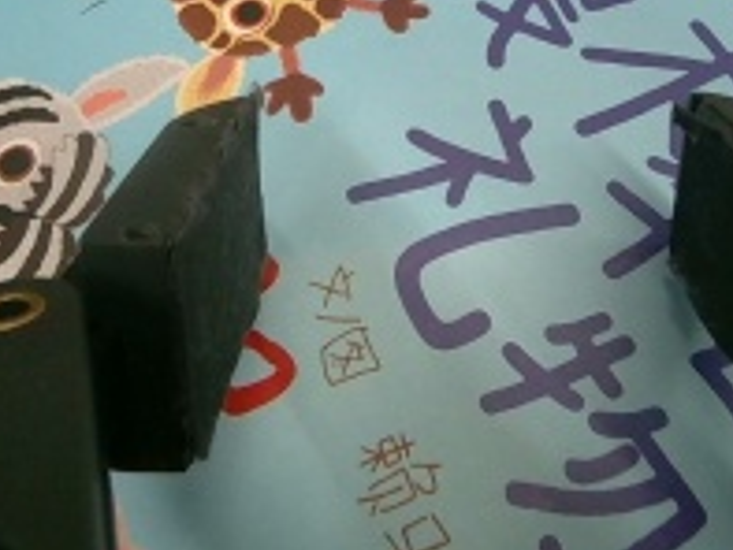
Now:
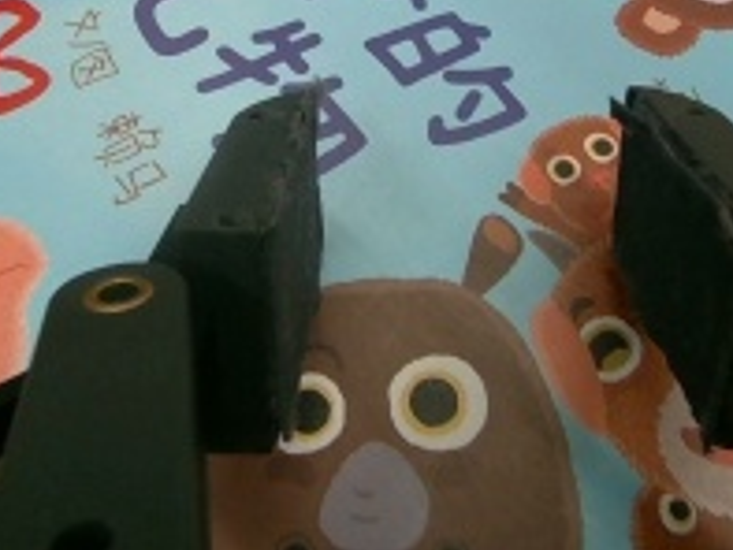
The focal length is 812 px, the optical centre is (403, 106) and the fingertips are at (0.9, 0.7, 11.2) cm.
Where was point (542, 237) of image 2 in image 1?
out of view
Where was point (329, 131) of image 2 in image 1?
[655, 496]
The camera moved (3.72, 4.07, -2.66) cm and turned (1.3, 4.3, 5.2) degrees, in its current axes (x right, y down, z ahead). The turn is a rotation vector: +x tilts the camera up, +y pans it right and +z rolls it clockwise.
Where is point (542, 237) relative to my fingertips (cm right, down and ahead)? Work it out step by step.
Same point in image 1: out of view, so can't triangulate
Depth ≈ 11.1 cm
Right of the camera = (x − centre x) × depth ÷ focal length = (542 − 403) × 11.1 ÷ 812 = 1.9 cm
Down from the camera = (y − centre y) × depth ÷ focal length = (237 − 106) × 11.1 ÷ 812 = 1.8 cm
Offset = (right, down, depth) − fingertips = (1.9, 1.8, 11.1) − (0.9, 0.7, 11.2) = (1.0, 1.1, -0.1) cm
Is that point where the fingertips would close? maybe
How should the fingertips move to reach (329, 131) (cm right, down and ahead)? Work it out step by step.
Same point in image 1: (655, 496)
Lens distortion: small
Without the rotation = (655, 496) rotated by (-1.3, -4.3, -5.2) degrees = (626, 489)
Disparity in y = 489 − 131 = 358 px
Pixels from centre = 489 − 106 = 383 px
Depth = (focal length × move down − pixels from centre × move ahead) ÷ disparity = (812 × 4.07 − 383 × (-2.66)) ÷ 358 = (3304.84 − (-1018.78)) ÷ 358 = 4323.62 ÷ 358 = 12.1 cm
Right of the camera = (x − centre x) × depth ÷ focal length = (329 − 403) × 12.1 ÷ 812 = -1.1 cm
Down from the camera = (y − centre y) × depth ÷ focal length = (131 − 106) × 12.1 ÷ 812 = 0.4 cm
Offset = (right, down, depth) − fingertips = (-1.1, 0.4, 12.1) − (0.9, 0.7, 11.2) = (-2.0, -0.3, 0.9) cm
Is that point where the fingertips would close? maybe
